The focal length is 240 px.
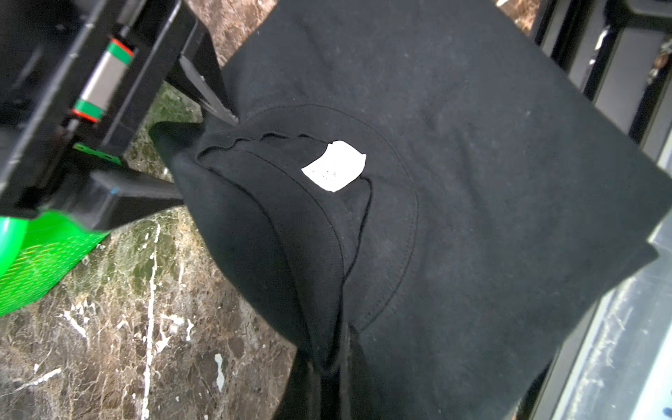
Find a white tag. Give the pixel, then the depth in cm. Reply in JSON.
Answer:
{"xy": [332, 165], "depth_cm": 15.8}

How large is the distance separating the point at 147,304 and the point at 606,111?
0.386m

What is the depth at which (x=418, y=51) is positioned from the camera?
0.503 feet

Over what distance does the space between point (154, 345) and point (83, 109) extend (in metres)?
0.223

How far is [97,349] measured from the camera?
24.7cm

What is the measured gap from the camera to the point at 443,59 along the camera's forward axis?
150 millimetres

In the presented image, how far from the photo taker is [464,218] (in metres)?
0.138

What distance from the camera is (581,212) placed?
13.0cm

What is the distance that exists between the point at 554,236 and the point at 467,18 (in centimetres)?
13.5

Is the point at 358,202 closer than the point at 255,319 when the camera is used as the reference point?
Yes

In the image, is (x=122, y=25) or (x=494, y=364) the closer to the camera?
(x=122, y=25)

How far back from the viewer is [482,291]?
0.135 m

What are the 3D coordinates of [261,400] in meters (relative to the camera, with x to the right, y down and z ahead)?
(-0.058, 0.155, 0.198)

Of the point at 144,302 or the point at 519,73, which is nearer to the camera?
the point at 519,73

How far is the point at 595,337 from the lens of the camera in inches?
5.51

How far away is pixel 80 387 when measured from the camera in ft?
0.825

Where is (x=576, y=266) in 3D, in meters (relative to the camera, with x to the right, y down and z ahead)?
(0.139, 0.033, 0.133)

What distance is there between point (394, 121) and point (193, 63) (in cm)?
12.0
